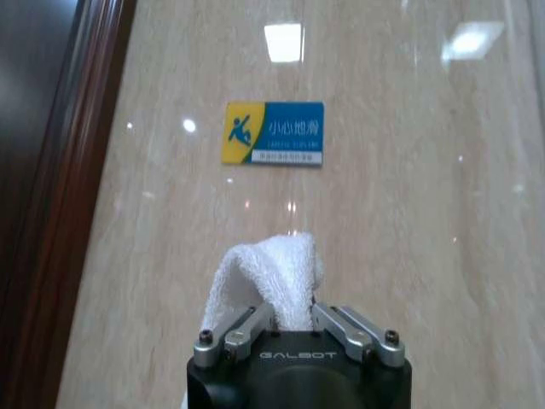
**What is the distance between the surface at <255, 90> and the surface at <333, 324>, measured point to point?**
24.9 centimeters.

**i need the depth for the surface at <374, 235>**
27.6 centimeters.

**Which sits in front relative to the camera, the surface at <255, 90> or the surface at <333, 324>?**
The surface at <333, 324>.

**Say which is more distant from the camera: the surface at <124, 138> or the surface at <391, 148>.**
The surface at <124, 138>.

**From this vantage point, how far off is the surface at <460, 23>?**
31.7 centimeters.

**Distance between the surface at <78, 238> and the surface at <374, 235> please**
32.8 centimeters.

